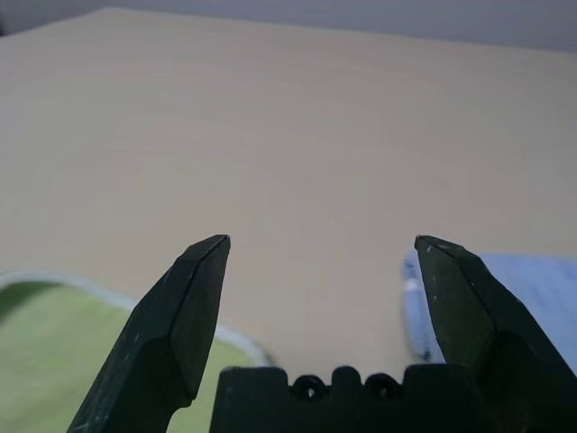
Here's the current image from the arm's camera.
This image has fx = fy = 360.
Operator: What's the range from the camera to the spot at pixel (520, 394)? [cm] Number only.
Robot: 7.3
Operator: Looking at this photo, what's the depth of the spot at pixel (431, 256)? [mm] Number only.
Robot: 112
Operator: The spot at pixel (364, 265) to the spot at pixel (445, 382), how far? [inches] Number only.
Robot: 8.4
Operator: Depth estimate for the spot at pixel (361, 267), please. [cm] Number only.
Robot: 27.3
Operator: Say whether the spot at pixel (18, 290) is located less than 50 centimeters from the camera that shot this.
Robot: Yes.
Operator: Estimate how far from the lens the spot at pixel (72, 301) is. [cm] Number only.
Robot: 23.7
